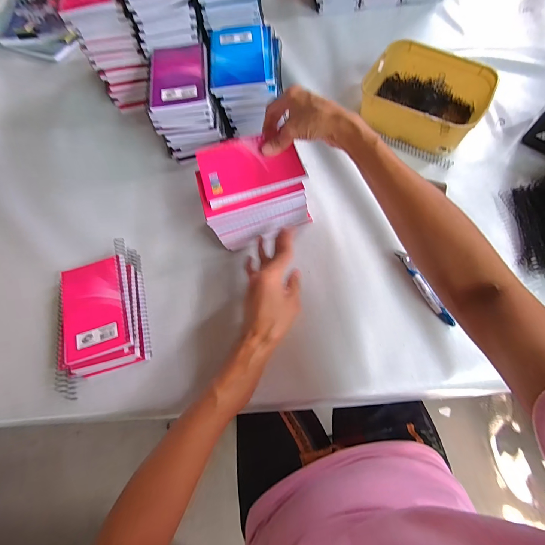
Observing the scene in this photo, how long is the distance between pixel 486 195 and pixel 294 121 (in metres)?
0.352

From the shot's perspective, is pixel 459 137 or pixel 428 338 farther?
pixel 459 137

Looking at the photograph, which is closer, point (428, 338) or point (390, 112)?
point (428, 338)

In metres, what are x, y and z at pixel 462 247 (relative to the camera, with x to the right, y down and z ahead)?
(0.171, -0.023, 0.252)

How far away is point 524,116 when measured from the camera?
1.669 feet

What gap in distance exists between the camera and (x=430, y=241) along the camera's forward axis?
0.269 metres

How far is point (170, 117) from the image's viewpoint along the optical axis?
456 millimetres

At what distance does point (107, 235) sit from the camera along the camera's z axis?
49.9cm

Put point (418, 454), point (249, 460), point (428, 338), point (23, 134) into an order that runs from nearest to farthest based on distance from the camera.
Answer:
point (428, 338), point (418, 454), point (249, 460), point (23, 134)

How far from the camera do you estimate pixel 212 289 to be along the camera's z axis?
0.440 meters

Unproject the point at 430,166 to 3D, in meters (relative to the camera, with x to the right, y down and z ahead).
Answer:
(0.270, -0.180, 0.479)

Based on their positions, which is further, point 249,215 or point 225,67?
point 225,67

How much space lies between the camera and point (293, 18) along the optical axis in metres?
0.677

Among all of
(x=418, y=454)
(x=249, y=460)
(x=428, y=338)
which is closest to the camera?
(x=428, y=338)

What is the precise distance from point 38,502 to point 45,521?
0.071 m

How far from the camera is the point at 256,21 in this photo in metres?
0.497

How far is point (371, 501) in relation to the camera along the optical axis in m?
0.358

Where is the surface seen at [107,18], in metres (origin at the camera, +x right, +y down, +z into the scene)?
(-0.252, -0.394, 0.476)

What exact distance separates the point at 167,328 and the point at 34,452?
1202 millimetres

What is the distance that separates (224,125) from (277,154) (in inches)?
6.71

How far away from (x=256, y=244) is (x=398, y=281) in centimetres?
20.8

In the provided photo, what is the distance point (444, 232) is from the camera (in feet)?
0.853

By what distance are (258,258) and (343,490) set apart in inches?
12.70
